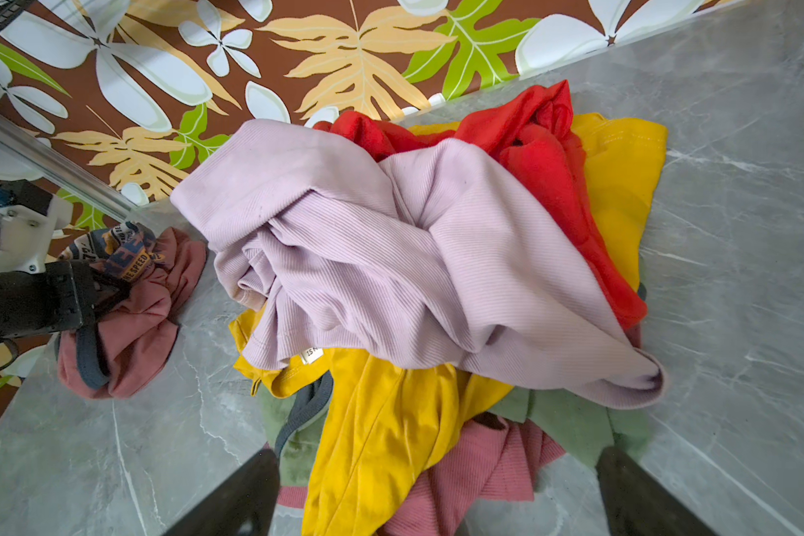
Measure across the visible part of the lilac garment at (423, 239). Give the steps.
Physical span ≈ 13.1 cm
Opposite edges: (409, 368), (434, 146)
Span in the image = √((434 - 409)² + (368 - 146)²) = 223 px
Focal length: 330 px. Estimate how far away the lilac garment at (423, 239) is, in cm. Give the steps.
Distance from the camera = focal length · physical span / span in the image = 330 · 13.1 / 223 = 19.4 cm
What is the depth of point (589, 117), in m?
0.347
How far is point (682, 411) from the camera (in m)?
0.213
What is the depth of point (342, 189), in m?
0.191
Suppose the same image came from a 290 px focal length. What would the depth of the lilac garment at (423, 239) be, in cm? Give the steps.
Distance from the camera = focal length · physical span / span in the image = 290 · 13.1 / 223 = 17.0 cm
